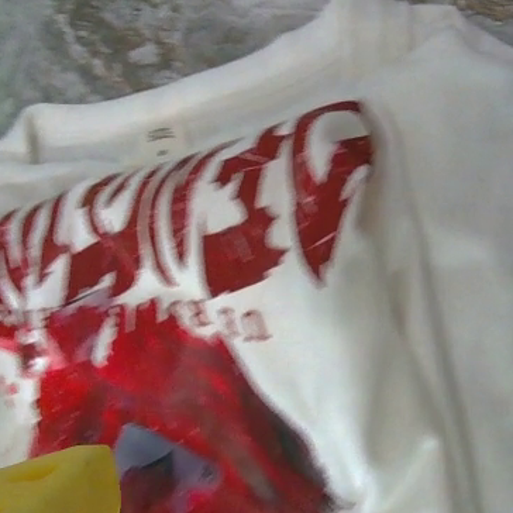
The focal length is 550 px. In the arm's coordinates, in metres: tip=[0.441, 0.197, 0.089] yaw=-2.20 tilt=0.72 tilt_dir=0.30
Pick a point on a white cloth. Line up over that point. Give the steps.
White cloth: at (440, 83)
Spot straight below the gripper: (421, 407)
Gap right in the picture ~ -0.002 m
Gap up in the picture ~ 0.079 m
Picture right, in the arm's axes = (cos(yaw), sin(yaw)) = (cos(-2.20), sin(-2.20)) = (-0.589, -0.808)
Picture up, in the arm's axes = (-sin(yaw), cos(yaw)) = (0.808, -0.589)
Move = gap right * picture right + gap up * picture up = -0.002 * (-0.589, -0.808) + 0.079 * (0.808, -0.589) = (0.065, -0.045) m
Goal = tip + move = (0.441, 0.197) + (0.065, -0.045) = (0.506, 0.152) m
Distance to move = sqrt(0.065**2 + (-0.045)**2) = 0.079 m
Lined up before moving (within 0.02 m)? 0.079 >= 0.02, so no
